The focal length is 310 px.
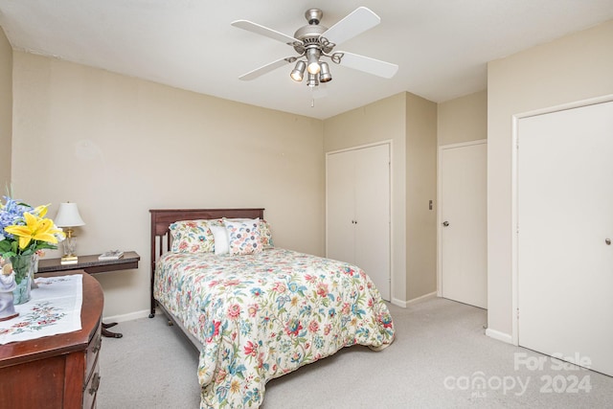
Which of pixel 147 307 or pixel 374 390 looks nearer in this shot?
pixel 374 390

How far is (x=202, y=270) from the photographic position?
2.39m

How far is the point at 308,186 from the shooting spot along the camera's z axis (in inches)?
184

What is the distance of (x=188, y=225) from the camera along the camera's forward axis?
3256mm

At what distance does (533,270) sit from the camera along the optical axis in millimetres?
2586

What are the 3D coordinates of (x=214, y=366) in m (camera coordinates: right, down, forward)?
(-0.52, 0.92, 1.73)

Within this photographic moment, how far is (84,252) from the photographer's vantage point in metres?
2.98

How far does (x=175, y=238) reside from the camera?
315 centimetres

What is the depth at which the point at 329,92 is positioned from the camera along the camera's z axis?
11.9 ft

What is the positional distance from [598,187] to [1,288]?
3.47 m

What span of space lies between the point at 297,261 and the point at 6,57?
2.88 m

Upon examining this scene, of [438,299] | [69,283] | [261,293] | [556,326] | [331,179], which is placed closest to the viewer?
[69,283]

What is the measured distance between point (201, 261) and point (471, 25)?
9.42ft

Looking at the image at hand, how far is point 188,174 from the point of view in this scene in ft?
11.7

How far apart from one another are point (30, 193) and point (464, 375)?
152 inches

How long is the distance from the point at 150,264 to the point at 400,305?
2.89m

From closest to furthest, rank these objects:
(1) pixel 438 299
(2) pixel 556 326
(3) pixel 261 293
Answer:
(3) pixel 261 293
(2) pixel 556 326
(1) pixel 438 299

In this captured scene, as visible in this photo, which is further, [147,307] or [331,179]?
[331,179]

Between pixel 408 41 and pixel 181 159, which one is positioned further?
pixel 181 159

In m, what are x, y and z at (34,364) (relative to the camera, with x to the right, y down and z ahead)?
(-0.77, 0.46, 0.87)

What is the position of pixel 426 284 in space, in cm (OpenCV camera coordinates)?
(154, 103, 390)

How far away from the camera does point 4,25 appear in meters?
2.29

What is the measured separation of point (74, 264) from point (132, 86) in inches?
73.8
